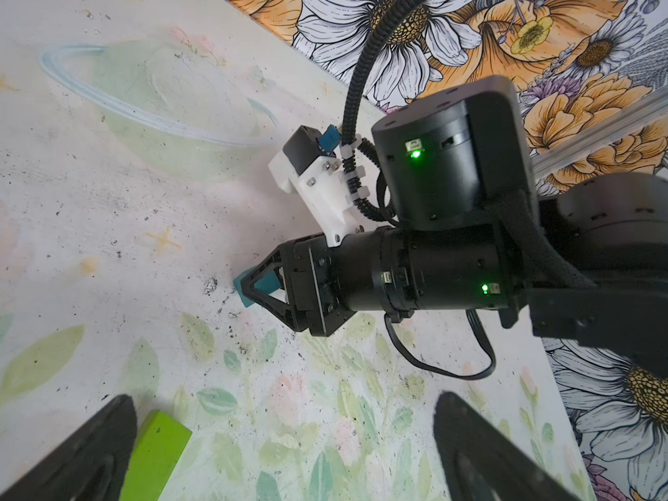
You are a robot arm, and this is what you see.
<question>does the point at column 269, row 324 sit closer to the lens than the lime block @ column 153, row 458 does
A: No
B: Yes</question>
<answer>A</answer>
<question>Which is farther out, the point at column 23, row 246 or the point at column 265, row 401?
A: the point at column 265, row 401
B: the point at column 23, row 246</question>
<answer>A</answer>
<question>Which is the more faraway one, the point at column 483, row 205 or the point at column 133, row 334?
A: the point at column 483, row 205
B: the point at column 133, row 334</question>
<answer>B</answer>
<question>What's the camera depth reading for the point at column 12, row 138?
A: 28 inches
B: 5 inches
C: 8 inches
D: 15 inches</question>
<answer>C</answer>
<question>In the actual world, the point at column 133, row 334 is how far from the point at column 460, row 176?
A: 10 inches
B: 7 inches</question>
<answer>A</answer>
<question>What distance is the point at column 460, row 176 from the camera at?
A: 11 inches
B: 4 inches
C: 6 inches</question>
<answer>C</answer>
